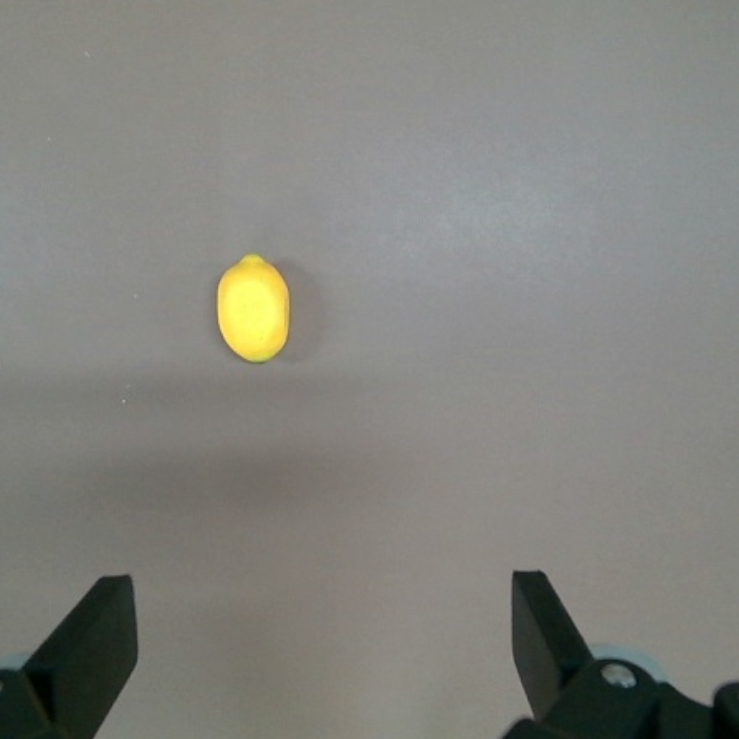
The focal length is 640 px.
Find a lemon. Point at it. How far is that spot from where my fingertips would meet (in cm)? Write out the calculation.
Where the fingertips would meet: at (324, 584), depth ≈ 16.4 cm
Lemon: at (253, 291), depth ≈ 52.0 cm
Forward = object depth − fingertip depth = 52.0 − 16.4 = 35.6 cm
Right of the fingertips ≈ -8.0 cm
Down from the fingertips ≈ -10.8 cm
Total distance = √(forward² + right² + down²) = √(35.6² + (-8.0)² + (-10.8)²) = 38.1 cm
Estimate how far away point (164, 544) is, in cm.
60.4
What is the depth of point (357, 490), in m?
0.597
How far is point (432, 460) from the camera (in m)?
0.593
